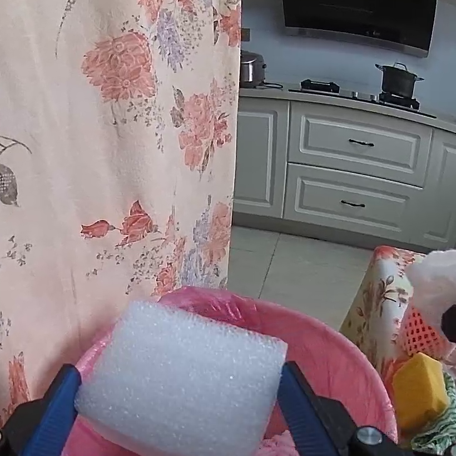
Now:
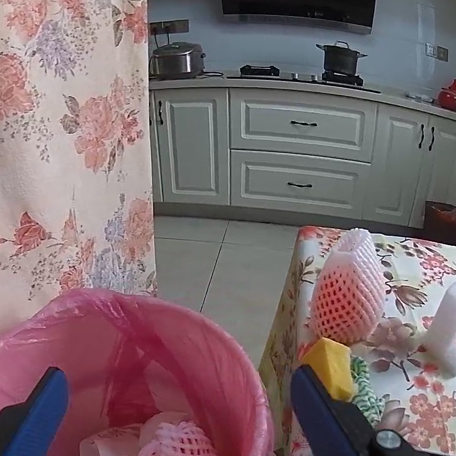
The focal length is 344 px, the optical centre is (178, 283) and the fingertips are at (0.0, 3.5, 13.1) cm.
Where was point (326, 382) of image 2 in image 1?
[426, 394]
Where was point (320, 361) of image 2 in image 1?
[416, 375]
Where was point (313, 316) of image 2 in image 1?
[402, 333]
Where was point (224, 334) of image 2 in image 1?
[347, 342]
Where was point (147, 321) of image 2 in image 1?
[262, 325]
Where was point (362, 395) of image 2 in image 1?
[453, 408]
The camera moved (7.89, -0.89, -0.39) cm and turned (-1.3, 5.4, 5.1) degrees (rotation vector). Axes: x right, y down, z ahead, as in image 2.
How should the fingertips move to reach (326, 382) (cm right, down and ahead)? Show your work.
In image 1: (426, 394)
Lens distortion: too large to triangulate
Depth ≈ 25.0 cm
Right of the camera ≈ 11.8 cm
Down from the camera ≈ 7.9 cm
From the fingertips = (right, down, depth) - fingertips = (11.8, 7.9, 25.0) - (0.0, 3.5, 13.1) = (11.8, 4.4, 11.9) cm
Between the fingers? no
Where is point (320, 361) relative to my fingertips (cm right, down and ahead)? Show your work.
In image 1: (416, 375)
Lens distortion: too large to triangulate
Depth ≈ 27.2 cm
Right of the camera ≈ 12.1 cm
Down from the camera ≈ 6.6 cm
From the fingertips = (right, down, depth) - fingertips = (12.1, 6.6, 27.2) - (0.0, 3.5, 13.1) = (12.1, 3.1, 14.1) cm
Between the fingers? no
